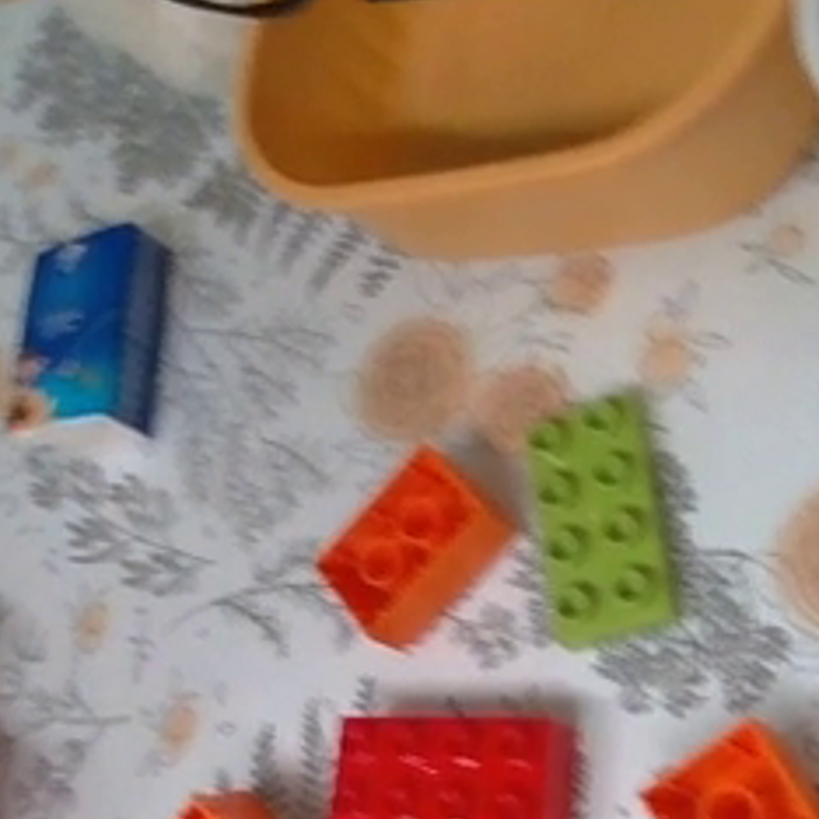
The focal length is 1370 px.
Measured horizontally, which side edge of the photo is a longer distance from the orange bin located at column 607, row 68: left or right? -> left
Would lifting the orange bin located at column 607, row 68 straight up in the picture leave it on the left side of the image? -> no
